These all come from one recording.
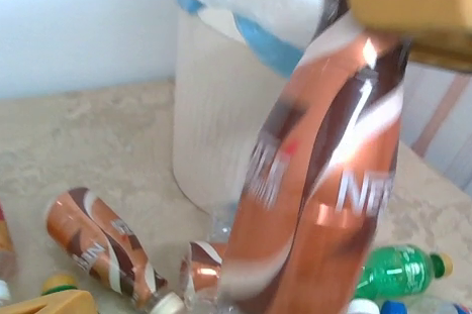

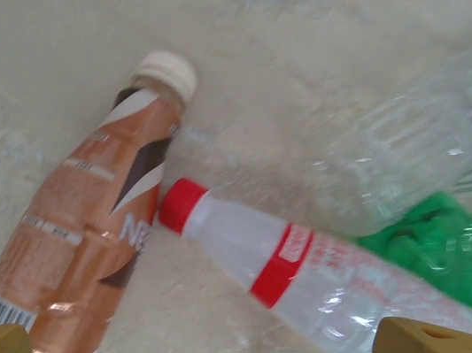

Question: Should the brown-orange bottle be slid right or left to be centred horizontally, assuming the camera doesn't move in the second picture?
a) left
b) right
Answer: b)

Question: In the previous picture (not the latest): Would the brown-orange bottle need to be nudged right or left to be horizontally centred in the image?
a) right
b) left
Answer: b)

